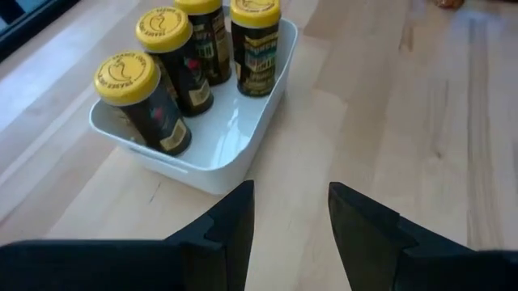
### Tell me: does a rightward step of the gripper take it away from the yellow lid @ <126, 77>?
Yes

### From the viewpoint of the camera, is the white tray @ <205, 158> to the right or left of the yellow lid @ <126, 77>?
Right

### The yellow lid @ <126, 77> is the goal: which vertical direction on screen gets the white tray @ <205, 158> there?
Up

### Would the fingertips end up beyond the white tray @ <205, 158> if the gripper moved forward exactly 0.4 metres?
Yes

### If the camera-carrying gripper advances 0.046 metres, do the fingertips stop short of the point even with the yellow lid @ <126, 77>?
Yes

